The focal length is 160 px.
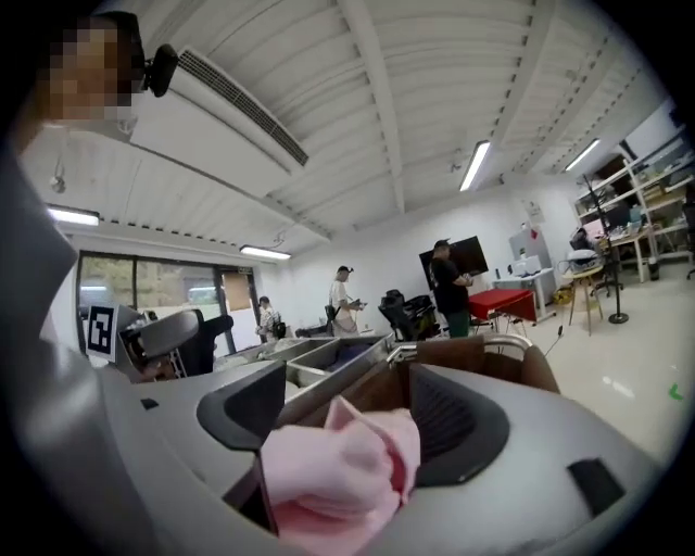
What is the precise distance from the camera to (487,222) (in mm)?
2821

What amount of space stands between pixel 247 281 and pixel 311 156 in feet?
10.40

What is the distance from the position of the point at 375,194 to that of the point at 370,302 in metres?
2.30

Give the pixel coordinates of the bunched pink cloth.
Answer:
[338,472]

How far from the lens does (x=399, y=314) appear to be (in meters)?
2.12

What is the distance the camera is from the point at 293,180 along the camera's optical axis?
1.95 metres

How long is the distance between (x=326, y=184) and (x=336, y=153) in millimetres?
557

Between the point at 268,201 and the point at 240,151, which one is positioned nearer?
the point at 240,151

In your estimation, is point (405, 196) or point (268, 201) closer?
point (268, 201)

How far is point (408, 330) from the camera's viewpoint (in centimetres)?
212.9

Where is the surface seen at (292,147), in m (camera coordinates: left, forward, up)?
(0.497, 1.188, 1.199)

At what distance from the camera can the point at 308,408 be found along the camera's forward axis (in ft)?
0.72

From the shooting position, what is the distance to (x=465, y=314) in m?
1.87

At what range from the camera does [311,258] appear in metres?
4.38

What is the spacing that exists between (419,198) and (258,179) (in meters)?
3.19

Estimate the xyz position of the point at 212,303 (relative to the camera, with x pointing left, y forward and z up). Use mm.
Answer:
(2833, 2834, -472)

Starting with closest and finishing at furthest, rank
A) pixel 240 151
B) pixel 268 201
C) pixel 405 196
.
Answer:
pixel 240 151
pixel 268 201
pixel 405 196

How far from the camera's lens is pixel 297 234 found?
11.256 ft
